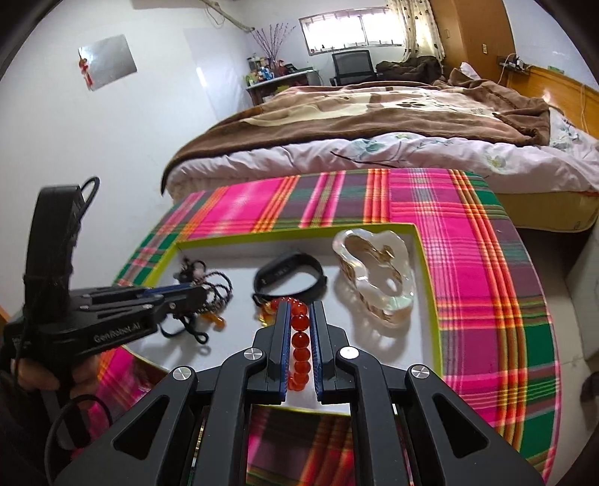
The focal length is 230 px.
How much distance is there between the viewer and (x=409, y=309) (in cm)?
13.7

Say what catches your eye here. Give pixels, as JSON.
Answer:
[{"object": "red bead bracelet", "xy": [300, 344]}]

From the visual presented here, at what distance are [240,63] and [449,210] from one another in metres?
2.806

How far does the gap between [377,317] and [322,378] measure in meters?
0.098

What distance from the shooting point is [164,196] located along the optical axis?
1410 mm

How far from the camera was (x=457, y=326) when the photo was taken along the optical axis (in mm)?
141

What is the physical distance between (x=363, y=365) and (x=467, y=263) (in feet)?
0.573

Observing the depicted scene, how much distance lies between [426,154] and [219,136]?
2.489 feet

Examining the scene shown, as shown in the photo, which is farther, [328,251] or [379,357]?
[328,251]

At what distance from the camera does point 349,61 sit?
1848 mm

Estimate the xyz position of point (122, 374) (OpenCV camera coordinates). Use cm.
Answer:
(-20.0, 14.1, 17.7)

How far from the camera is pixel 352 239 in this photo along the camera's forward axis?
191mm

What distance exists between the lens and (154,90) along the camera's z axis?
112.1 cm

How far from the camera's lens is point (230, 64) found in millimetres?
1774

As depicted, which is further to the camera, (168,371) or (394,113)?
(394,113)

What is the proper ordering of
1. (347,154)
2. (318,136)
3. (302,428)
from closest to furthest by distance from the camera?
1. (302,428)
2. (347,154)
3. (318,136)

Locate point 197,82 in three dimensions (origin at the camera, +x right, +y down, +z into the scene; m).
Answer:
(-0.877, -1.470, 1.461)

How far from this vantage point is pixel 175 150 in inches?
56.48
